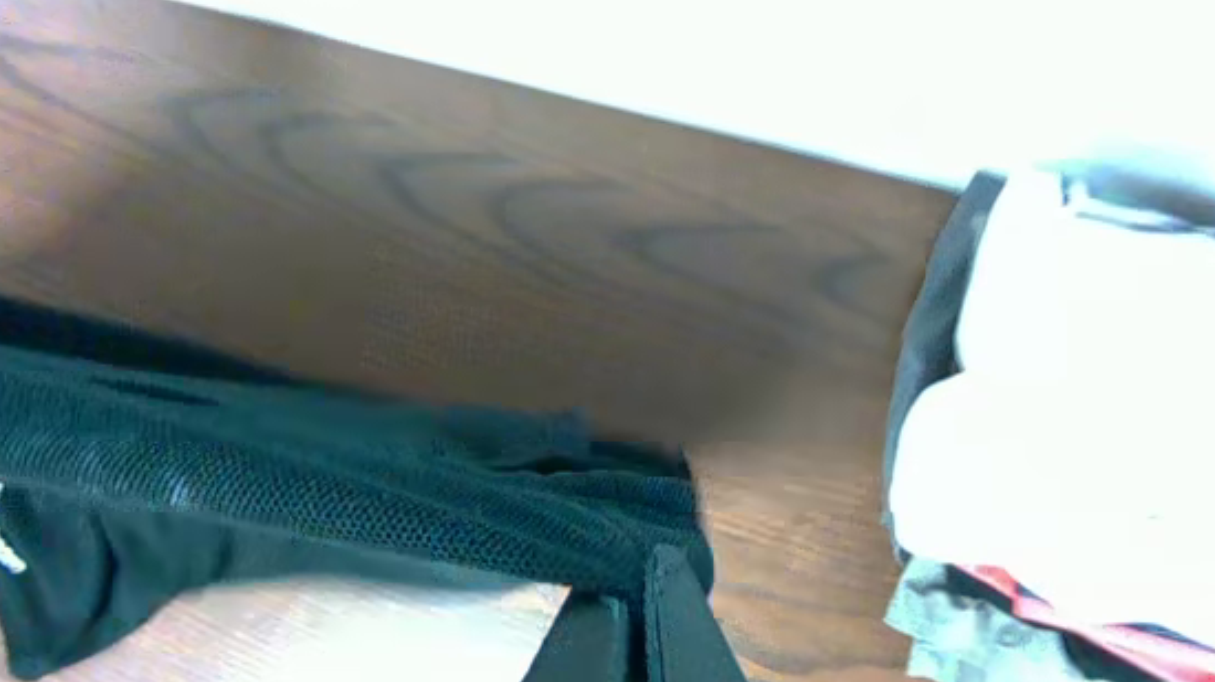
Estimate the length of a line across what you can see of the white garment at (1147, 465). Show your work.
True size ≈ 18.6 cm
Edges: (1103, 621), (1213, 237)
Size in pixels = √((1213 − 1103)² + (621 − 237)²) = 399 px
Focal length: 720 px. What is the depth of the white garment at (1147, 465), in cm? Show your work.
Depth = focal length × true size ÷ size in pixels = 720 × 18.6 ÷ 399 = 33.6 cm
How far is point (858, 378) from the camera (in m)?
0.463
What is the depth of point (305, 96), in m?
0.578
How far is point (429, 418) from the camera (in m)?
0.481
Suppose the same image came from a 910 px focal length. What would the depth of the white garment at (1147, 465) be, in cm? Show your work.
Depth = focal length × true size ÷ size in pixels = 910 × 18.6 ÷ 399 = 42.4 cm
